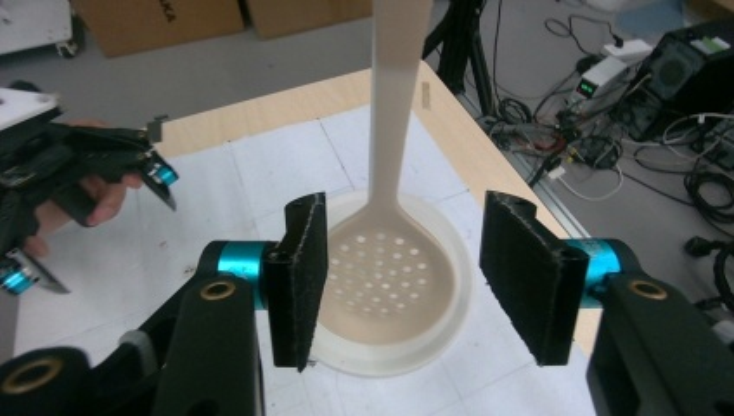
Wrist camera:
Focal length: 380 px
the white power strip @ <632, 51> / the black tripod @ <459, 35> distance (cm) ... 100.1
